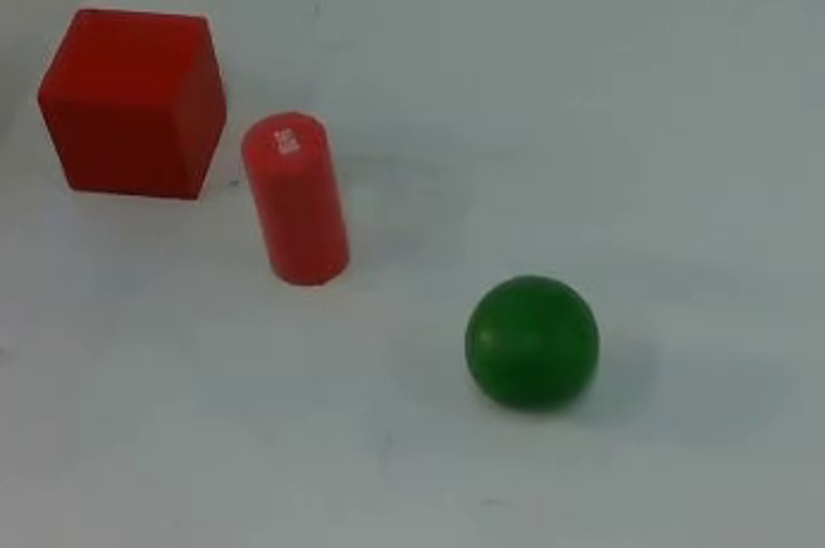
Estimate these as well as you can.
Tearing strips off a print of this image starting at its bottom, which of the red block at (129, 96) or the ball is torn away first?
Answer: The ball
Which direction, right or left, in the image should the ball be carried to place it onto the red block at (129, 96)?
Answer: Left
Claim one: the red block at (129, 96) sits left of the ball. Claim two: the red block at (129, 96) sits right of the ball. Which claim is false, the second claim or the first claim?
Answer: The second claim
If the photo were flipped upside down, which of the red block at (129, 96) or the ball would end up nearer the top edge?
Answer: The ball
